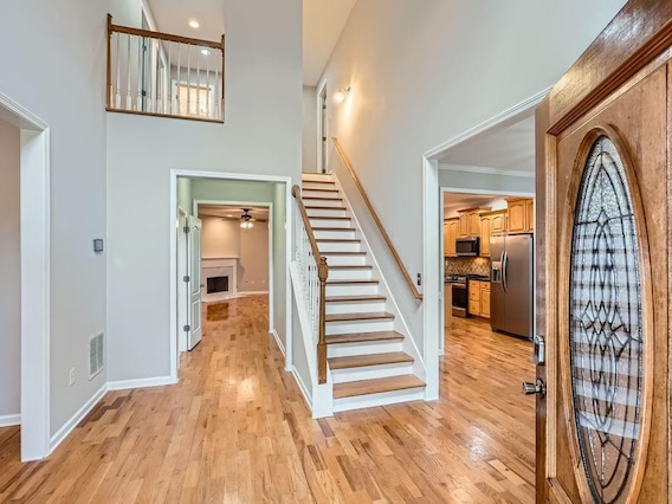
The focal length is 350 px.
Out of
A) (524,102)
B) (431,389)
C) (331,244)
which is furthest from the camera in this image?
(331,244)

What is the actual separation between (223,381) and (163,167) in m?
2.33

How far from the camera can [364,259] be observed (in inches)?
181

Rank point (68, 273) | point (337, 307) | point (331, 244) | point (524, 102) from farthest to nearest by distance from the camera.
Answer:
1. point (331, 244)
2. point (337, 307)
3. point (68, 273)
4. point (524, 102)

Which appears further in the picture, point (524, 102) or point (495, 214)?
point (495, 214)

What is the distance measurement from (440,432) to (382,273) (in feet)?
6.28

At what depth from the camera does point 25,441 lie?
7.71ft

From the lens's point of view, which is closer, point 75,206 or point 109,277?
point 75,206

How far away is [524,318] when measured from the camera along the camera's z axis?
5.43m

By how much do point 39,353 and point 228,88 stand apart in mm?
2976

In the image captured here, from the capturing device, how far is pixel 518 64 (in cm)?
209

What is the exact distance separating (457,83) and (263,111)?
216 centimetres

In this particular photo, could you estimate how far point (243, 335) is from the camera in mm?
5869

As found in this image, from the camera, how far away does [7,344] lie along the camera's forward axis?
2755 millimetres

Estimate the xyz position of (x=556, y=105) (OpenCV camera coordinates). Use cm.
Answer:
(66, -43, 102)

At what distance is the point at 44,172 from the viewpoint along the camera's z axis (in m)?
2.38

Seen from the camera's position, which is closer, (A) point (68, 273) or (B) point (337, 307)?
(A) point (68, 273)

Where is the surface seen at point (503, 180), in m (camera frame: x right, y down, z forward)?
(2.28, -0.97, 4.69)

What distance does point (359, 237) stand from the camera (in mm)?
4958

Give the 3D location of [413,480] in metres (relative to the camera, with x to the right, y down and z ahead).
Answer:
(0.47, 1.39, 2.11)

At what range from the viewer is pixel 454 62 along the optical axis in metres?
2.74

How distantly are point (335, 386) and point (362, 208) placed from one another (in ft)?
8.45

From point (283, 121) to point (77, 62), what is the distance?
1.86m
